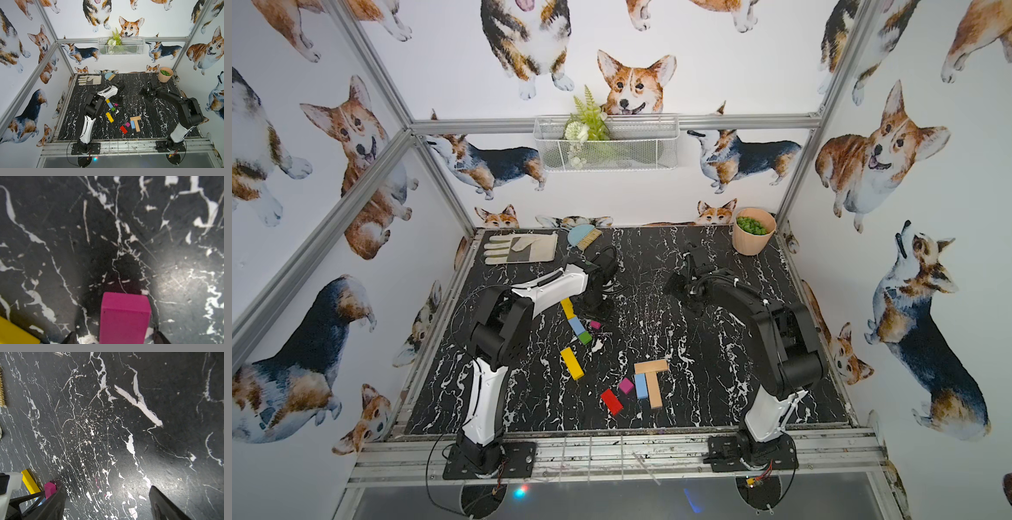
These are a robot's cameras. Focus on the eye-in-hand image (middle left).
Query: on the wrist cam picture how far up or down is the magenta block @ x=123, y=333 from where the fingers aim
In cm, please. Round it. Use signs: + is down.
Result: -2
